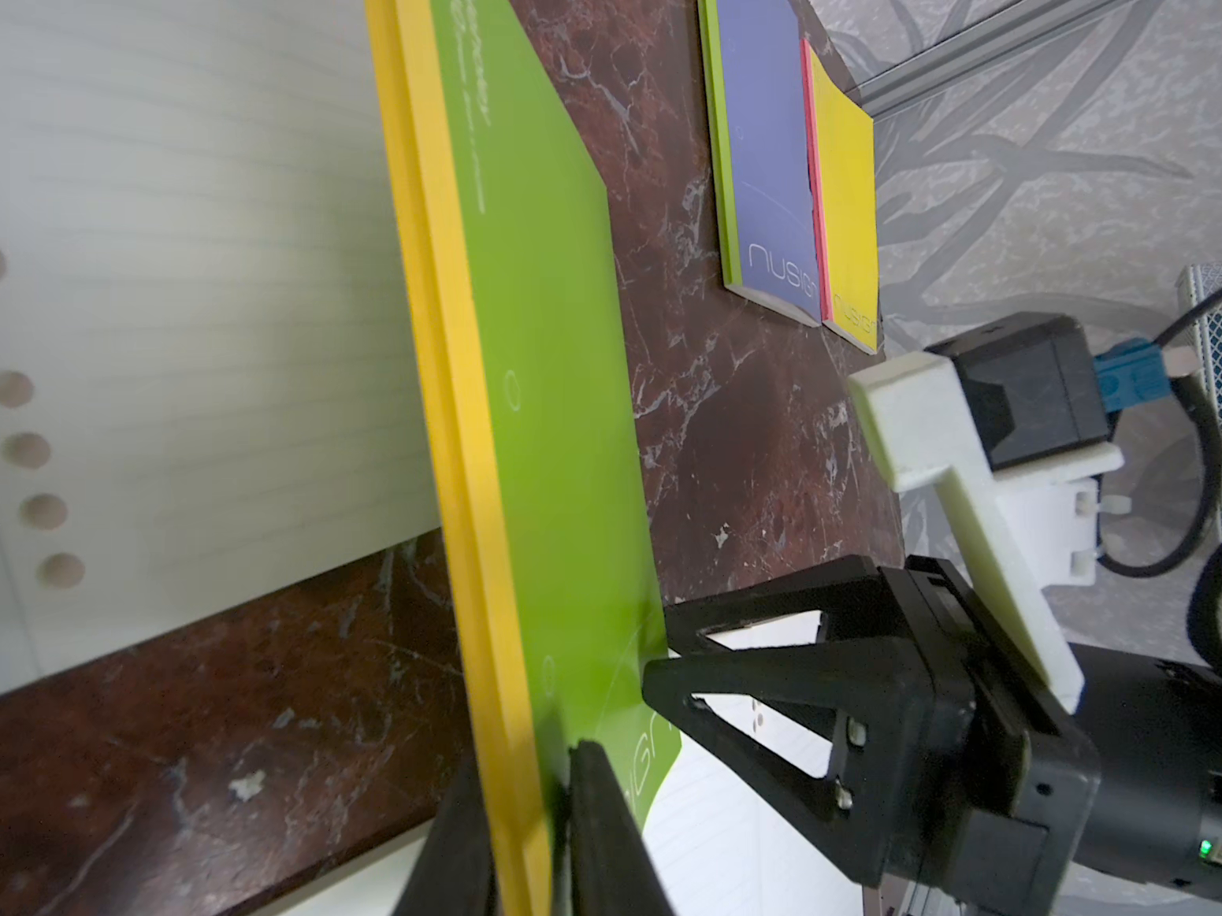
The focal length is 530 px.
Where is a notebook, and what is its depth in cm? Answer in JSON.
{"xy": [841, 132], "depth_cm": 45.0}
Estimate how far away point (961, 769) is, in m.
0.134
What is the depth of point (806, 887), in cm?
29.3
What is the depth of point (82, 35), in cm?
9.4
